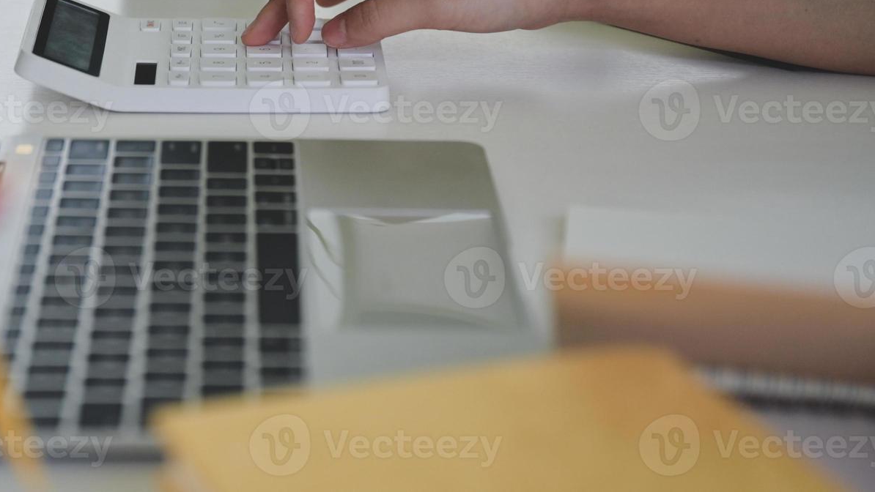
Question: Next, the distance between the white calculator near x=191, y=64 and the laptop keyboard near x=154, y=279.
Answer: 8.0 inches.

Question: How long is the white calculator near x=191, y=64 in actual size?
Answer: 7.0 inches.

